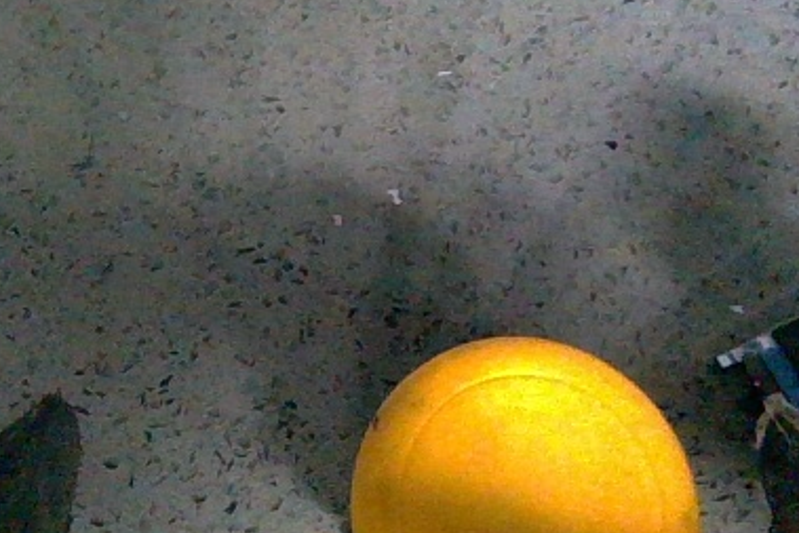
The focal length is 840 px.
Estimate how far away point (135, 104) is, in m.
0.192
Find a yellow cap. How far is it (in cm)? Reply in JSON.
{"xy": [528, 502], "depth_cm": 8.7}
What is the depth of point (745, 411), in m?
0.164
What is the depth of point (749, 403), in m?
0.160
